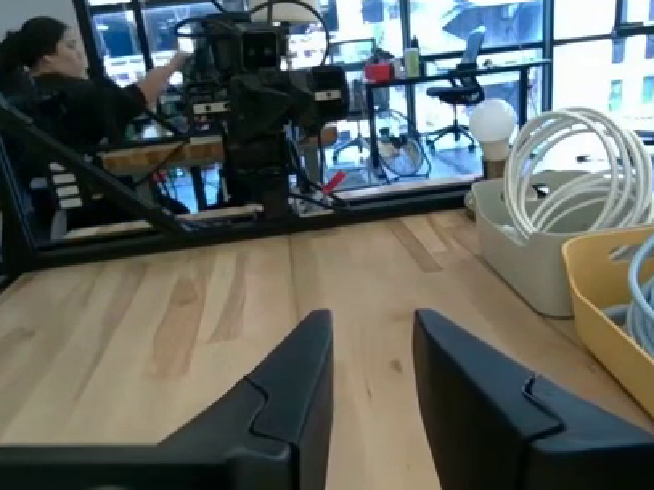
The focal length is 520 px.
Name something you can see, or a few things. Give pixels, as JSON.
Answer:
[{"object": "person", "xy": [65, 82]}]

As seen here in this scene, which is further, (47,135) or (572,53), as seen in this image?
(572,53)

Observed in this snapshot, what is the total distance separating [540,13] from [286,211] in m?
3.899

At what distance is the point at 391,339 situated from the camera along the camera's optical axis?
45.1 centimetres

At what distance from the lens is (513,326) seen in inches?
17.57

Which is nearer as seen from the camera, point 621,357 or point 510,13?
point 621,357

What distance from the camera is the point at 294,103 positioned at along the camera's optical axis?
0.566m

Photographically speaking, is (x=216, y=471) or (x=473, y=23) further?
(x=473, y=23)

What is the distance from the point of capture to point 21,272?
72.2cm

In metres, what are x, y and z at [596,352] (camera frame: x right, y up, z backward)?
(0.197, -0.079, -0.376)

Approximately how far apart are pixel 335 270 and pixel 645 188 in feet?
1.048

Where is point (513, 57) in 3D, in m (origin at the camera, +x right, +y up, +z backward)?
(1.409, 1.420, -3.935)

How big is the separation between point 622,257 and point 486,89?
152.49 inches

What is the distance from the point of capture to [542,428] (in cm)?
6.2

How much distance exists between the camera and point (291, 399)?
6.8cm

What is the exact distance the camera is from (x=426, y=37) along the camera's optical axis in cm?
389.1

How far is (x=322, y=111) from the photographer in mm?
598

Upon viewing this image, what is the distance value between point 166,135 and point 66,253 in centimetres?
115.2
